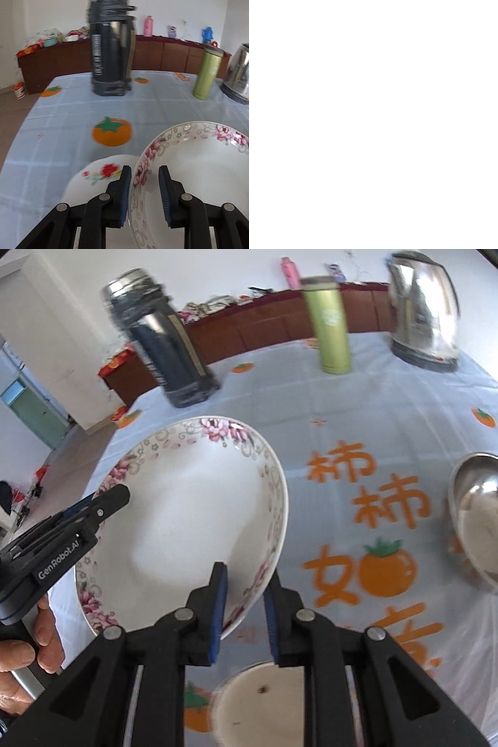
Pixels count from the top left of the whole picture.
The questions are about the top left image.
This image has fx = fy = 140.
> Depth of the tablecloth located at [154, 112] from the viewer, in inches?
14.3 in
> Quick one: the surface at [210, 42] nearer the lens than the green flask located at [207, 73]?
nope
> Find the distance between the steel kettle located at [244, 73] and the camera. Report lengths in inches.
14.7 in
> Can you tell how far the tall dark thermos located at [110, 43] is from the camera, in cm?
32.6 cm
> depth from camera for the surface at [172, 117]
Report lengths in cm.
35.0 cm
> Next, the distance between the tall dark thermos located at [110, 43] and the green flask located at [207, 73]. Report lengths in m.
0.297 m
